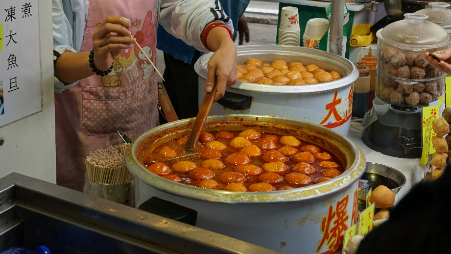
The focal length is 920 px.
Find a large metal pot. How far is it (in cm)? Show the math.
Location: (290, 96)
Edges: (199, 80), (351, 94)
Size in the image = √((351 − 199)² + (94 − 80)²) = 153 px
Real size ≈ 38.9 cm
Depth = focal length × real size ÷ size in the image = 920 × 38.9 ÷ 153 = 233.9 cm
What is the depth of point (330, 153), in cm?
219.2
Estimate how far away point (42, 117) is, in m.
2.201
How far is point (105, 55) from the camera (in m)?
2.228
